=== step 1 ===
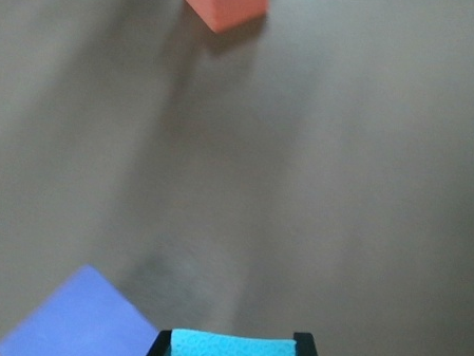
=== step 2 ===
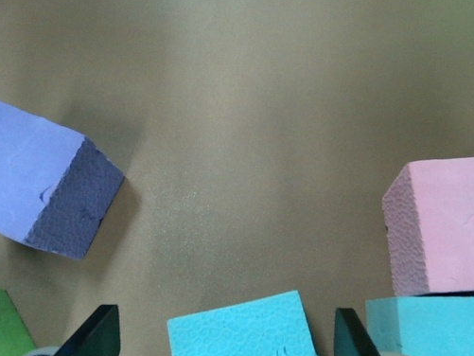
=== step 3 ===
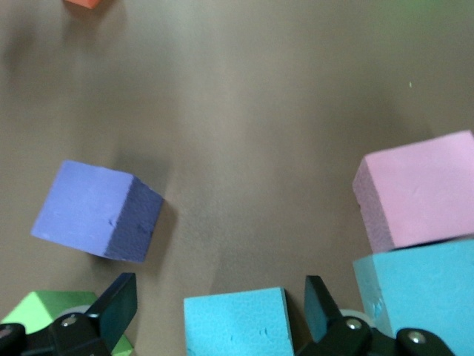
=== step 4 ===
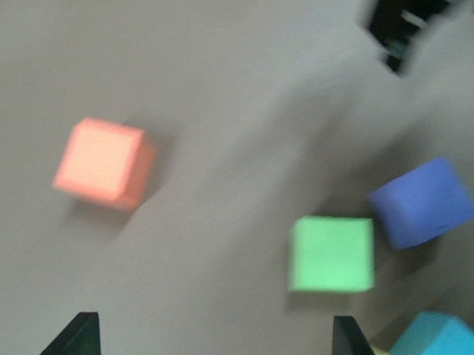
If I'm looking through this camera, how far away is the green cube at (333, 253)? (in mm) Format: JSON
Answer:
{"estimate_mm": 334}
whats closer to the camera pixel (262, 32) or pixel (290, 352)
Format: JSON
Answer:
{"estimate": "pixel (290, 352)"}
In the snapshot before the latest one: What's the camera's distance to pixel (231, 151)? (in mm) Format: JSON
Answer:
{"estimate_mm": 261}
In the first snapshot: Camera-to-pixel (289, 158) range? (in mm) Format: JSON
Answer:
{"estimate_mm": 316}
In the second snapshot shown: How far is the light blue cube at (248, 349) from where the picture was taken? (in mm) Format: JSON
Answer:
{"estimate_mm": 148}
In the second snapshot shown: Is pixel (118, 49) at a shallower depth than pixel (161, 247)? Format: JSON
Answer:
{"estimate": false}
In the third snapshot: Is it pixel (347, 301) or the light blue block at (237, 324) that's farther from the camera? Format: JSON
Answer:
{"estimate": "pixel (347, 301)"}
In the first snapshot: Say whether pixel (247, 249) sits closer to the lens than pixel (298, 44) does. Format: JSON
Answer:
{"estimate": true}
